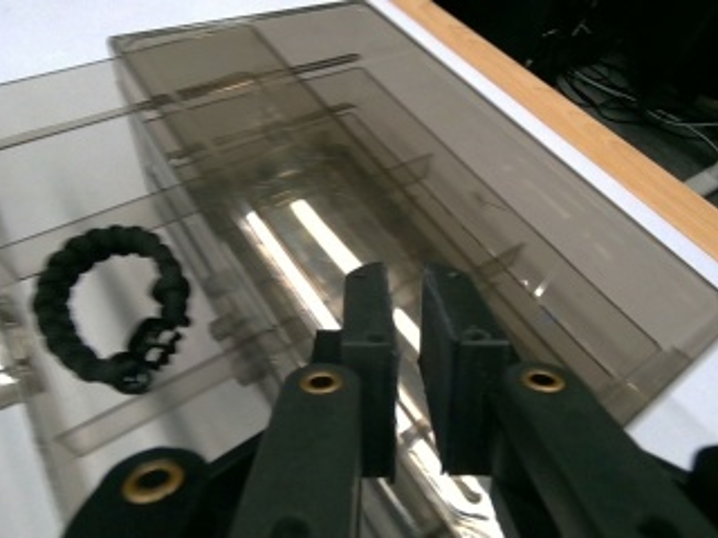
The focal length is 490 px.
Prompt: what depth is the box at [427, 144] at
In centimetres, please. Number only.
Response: 25

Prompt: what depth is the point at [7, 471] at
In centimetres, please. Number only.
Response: 20

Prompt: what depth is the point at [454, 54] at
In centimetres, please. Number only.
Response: 44

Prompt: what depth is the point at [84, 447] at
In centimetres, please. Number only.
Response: 21

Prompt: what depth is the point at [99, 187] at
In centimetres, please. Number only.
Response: 29

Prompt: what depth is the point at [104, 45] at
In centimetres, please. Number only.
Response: 38

